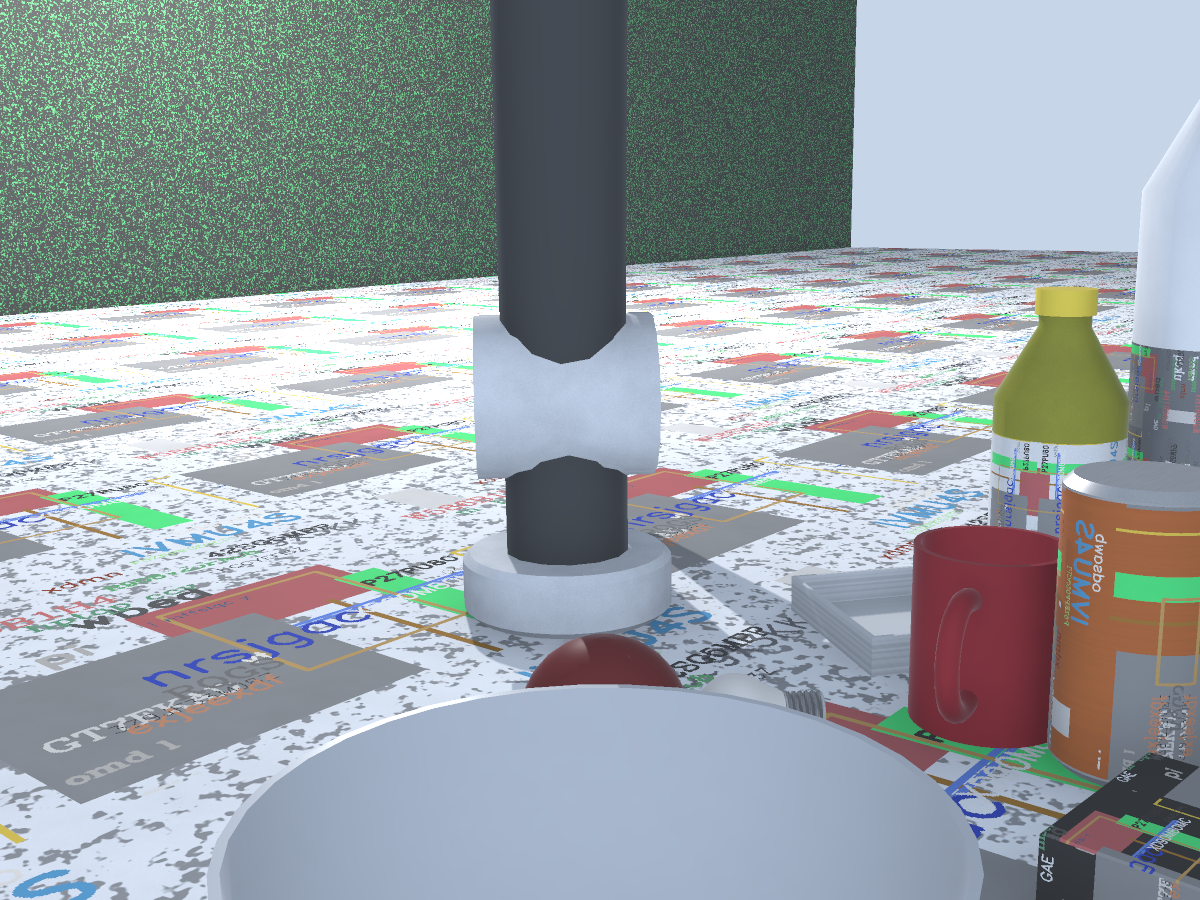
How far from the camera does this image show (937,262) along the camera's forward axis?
166.74 inches

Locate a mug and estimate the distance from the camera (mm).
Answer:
(993, 635), 536 mm

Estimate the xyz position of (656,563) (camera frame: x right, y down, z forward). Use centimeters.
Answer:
(3.1, 6.3, 70.7)

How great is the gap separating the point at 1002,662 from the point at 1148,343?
21.1 centimetres

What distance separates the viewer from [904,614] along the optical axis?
0.709 meters

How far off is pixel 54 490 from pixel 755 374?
913mm

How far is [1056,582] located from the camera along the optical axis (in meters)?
0.526

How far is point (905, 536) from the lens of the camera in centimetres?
88.1

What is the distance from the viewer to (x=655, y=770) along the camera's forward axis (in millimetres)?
420

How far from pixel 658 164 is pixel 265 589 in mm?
3787

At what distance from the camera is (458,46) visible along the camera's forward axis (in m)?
3.621

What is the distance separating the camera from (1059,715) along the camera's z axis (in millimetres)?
520

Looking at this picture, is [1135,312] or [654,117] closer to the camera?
[1135,312]

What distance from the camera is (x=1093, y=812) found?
0.429 metres

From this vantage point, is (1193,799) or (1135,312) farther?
(1135,312)

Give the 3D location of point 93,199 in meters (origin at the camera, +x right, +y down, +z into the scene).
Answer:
(-1.127, -0.558, 2.838)

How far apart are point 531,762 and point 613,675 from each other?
2.43 inches

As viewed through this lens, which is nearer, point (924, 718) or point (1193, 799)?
point (1193, 799)
